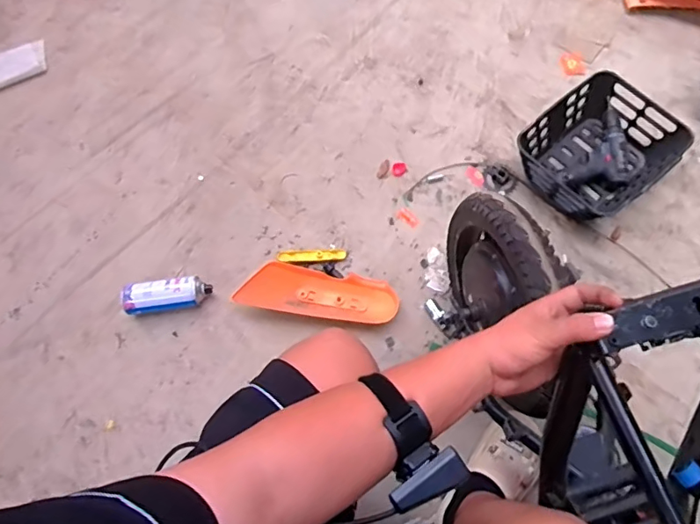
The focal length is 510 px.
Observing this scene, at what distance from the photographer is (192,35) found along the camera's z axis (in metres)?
1.47

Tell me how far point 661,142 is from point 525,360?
3.350ft

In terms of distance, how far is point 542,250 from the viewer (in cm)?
74.1

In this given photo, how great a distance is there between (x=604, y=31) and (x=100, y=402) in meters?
1.60

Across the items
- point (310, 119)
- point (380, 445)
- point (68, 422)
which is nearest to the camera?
point (380, 445)

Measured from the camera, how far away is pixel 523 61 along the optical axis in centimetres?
142.6

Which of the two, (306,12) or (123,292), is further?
(306,12)

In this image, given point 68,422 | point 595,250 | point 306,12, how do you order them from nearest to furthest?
point 68,422, point 595,250, point 306,12

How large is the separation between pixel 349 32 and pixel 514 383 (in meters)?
1.25

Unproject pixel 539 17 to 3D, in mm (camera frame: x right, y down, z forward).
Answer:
(548, -708, 1486)

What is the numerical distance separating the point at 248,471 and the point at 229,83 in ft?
4.03

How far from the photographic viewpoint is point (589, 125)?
1.31 metres

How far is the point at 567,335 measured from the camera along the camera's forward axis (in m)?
0.45

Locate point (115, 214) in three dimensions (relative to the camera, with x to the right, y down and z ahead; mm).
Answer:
(-565, -114, 1240)

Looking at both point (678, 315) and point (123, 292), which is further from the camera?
point (123, 292)

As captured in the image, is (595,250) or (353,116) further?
(353,116)

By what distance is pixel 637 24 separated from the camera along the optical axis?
1444mm

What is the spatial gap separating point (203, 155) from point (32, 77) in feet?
1.74

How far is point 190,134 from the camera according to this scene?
4.310 ft

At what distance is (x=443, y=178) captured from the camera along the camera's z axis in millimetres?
1284

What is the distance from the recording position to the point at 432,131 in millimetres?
1337

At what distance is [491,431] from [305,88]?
0.97 metres

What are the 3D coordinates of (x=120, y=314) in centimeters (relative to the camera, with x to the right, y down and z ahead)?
(-50.8, 11.6, 113.5)
